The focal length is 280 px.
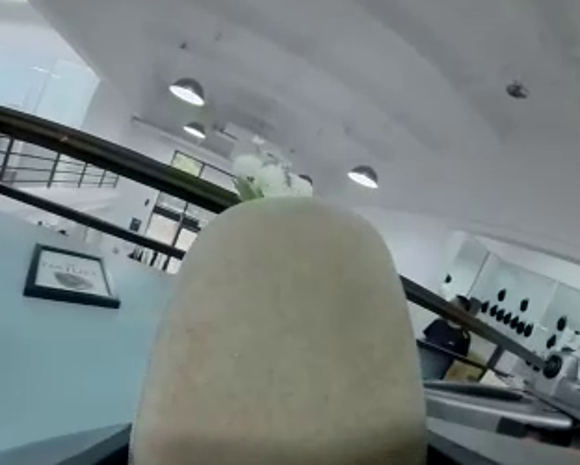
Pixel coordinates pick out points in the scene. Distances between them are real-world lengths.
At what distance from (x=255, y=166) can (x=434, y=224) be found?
5.755 m

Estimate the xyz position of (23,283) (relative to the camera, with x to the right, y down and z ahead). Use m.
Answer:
(-0.455, 0.071, 0.359)

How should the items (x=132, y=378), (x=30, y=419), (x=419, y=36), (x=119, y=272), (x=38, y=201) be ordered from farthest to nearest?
1. (x=419, y=36)
2. (x=38, y=201)
3. (x=119, y=272)
4. (x=132, y=378)
5. (x=30, y=419)

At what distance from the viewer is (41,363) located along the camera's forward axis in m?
0.242

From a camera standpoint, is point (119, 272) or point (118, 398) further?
point (119, 272)

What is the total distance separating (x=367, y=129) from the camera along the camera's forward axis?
17.787 feet

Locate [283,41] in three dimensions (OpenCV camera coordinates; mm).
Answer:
(-71, -3097, 4227)

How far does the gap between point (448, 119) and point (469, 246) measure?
100.11 inches

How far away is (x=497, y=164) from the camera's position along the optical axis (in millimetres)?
3988

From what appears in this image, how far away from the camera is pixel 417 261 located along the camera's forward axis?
217.98 inches

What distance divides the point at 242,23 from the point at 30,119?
4482 millimetres

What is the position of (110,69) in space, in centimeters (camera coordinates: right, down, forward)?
(-334.4, -325.3, 456.0)

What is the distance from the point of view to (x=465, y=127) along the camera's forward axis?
418.0 cm

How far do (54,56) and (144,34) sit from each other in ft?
7.484

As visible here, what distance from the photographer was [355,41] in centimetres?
375.5

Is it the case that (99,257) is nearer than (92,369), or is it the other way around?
(92,369)

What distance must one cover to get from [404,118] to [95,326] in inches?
213.00

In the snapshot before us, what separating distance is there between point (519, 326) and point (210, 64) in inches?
304.95

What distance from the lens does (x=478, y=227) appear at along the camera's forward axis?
419.7cm

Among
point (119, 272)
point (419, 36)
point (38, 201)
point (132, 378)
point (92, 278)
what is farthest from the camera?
point (419, 36)

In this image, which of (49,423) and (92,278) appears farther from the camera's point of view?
(92,278)

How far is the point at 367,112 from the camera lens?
504.2cm

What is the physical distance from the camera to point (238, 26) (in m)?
4.150
